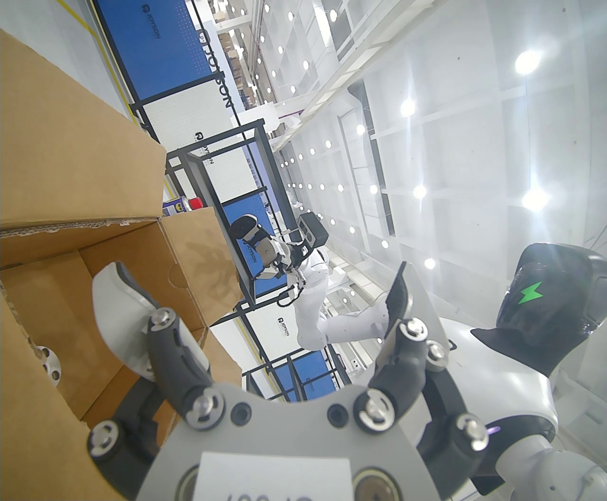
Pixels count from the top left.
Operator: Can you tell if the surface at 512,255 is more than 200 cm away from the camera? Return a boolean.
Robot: True
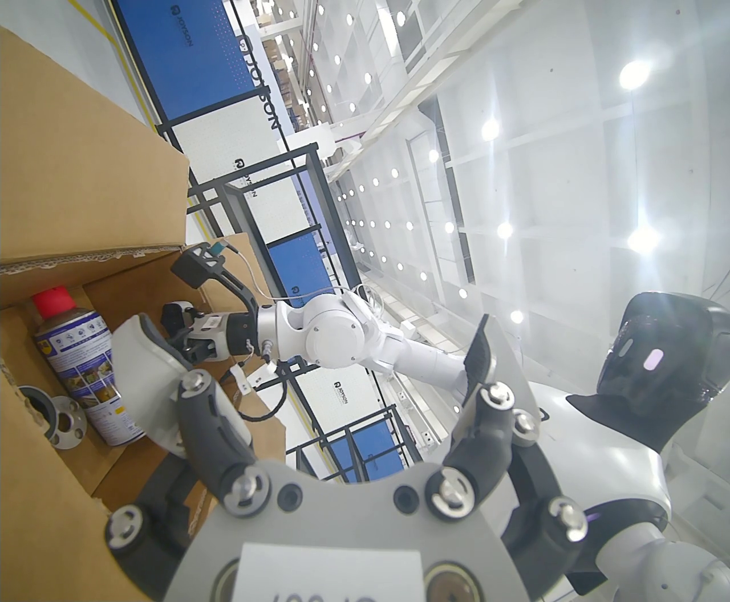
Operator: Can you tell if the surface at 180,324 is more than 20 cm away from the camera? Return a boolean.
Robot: True
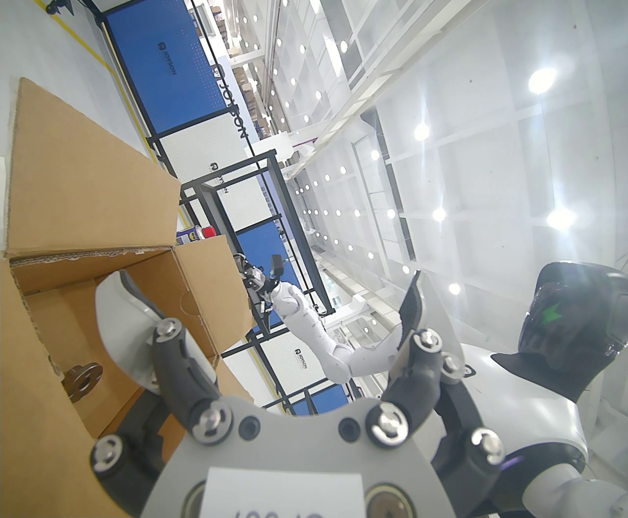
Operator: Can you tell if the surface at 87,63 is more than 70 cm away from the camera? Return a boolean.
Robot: True
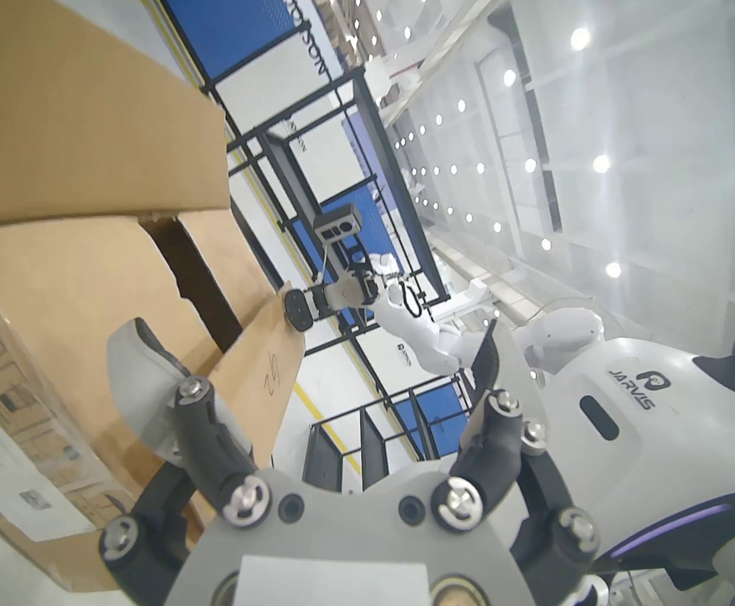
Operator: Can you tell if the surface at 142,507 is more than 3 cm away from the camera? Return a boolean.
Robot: True
